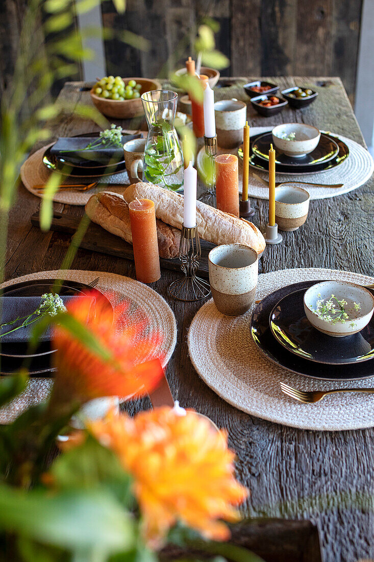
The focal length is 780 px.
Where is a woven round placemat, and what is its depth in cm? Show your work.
Position in the image: (333, 176)
Opposite edges: (199, 166), (372, 172)
Apparent span = sqrt((372 - 199)**2 + (172 - 166)**2) = 173 px
Actual span ~ 40.8 cm
Depth = focal length * actual span / apparent span = 780 * 40.8 / 173 = 184.0 cm
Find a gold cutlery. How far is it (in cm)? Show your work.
Position in the image: (316, 393)
Opposite edges: (284, 393), (373, 392)
Apparent span = sqrt((373 - 284)**2 + (393 - 392)**2) = 89 px
Actual span ~ 14.2 cm
Depth = focal length * actual span / apparent span = 780 * 14.2 / 89 = 124.4 cm
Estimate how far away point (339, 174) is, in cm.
183.9
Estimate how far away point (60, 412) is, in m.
0.94
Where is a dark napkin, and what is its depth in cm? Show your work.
Position in the image: (90, 154)
Opposite edges: (50, 151), (140, 137)
Apparent span = sqrt((140 - 50)**2 + (151 - 137)**2) = 91 px
Actual span ~ 22.1 cm
Depth = focal length * actual span / apparent span = 780 * 22.1 / 91 = 189.4 cm
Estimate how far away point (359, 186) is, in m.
1.80
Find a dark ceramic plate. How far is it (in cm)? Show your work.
Position in the image: (300, 168)
Opposite edges: (240, 157), (349, 155)
Apparent span = sqrt((349 - 240)**2 + (157 - 155)**2) = 109 px
Actual span ~ 25.9 cm
Depth = focal length * actual span / apparent span = 780 * 25.9 / 109 = 185.3 cm
